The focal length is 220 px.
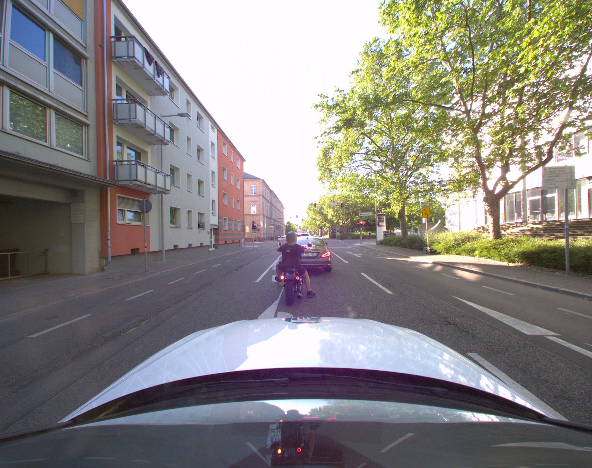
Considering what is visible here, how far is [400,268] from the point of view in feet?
31.8

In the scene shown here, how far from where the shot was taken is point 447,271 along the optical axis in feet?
28.8

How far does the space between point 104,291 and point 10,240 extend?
259 inches

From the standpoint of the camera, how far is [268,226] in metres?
56.9

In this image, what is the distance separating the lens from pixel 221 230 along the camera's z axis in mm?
23028

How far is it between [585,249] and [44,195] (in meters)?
18.6

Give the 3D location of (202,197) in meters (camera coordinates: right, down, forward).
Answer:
(-8.31, -2.94, 18.75)

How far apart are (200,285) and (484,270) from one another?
10425 mm

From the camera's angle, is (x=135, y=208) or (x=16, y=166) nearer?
(x=16, y=166)

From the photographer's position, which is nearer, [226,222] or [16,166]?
[16,166]

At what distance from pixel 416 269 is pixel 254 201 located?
4291 cm

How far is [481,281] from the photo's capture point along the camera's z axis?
23.0ft

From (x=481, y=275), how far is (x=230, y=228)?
905 inches

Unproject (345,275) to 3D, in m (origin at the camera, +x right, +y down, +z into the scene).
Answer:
(1.63, 1.53, 7.93)

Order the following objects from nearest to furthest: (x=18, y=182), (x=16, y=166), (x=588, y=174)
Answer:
(x=16, y=166)
(x=18, y=182)
(x=588, y=174)

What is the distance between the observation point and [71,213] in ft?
29.6

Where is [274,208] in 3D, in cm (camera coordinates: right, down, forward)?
(-771, -706, 6649)

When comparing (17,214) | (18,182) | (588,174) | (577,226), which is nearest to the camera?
(18,182)

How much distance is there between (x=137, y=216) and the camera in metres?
12.2

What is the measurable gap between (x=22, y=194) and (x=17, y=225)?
3146 mm

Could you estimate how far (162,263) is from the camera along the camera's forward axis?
12.5m

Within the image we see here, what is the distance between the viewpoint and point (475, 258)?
11.3 m

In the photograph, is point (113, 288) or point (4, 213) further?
point (4, 213)
